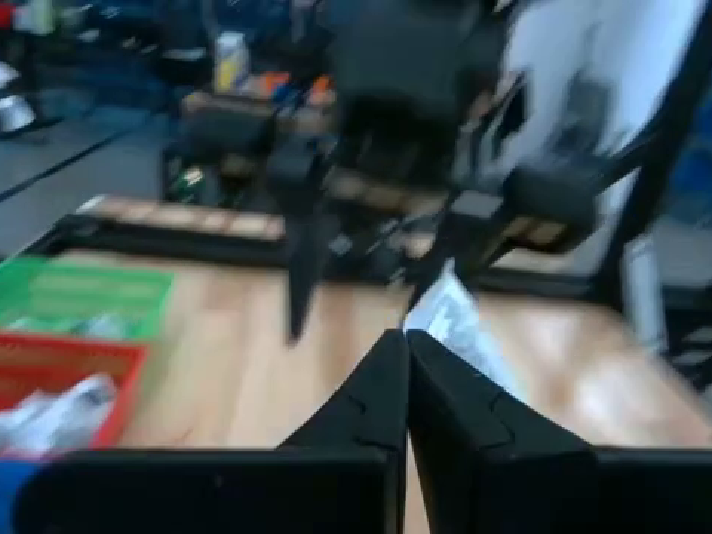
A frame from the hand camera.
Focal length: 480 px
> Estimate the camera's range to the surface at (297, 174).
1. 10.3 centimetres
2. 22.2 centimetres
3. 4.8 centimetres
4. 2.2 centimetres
2
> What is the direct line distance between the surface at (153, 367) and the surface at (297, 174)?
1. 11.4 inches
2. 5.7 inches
1
